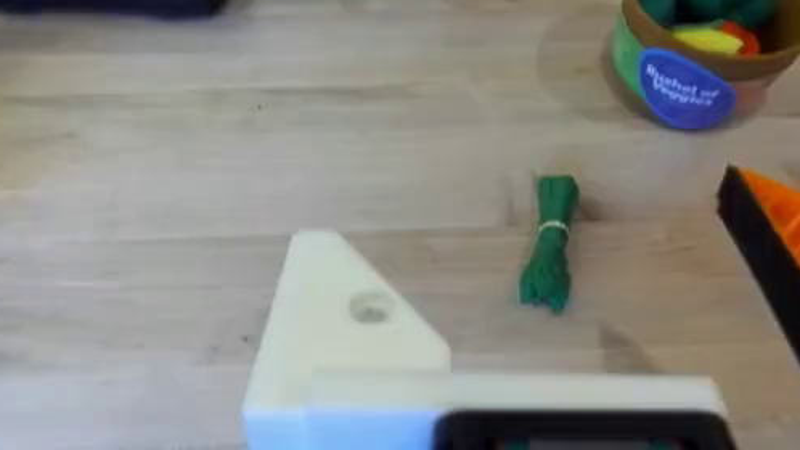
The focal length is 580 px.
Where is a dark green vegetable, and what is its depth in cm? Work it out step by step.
Position in the image: (550, 241)
Opposite edges: (543, 306), (553, 175)
Span in the image = √((553 − 543)² + (306 − 175)²) = 131 px
True span ≈ 9.3 cm
Distance = focal length × true span ÷ span in the image = 580 × 9.3 ÷ 131 = 41.2 cm
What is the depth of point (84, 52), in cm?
51.2
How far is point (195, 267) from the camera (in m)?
0.406
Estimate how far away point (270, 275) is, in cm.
40.3
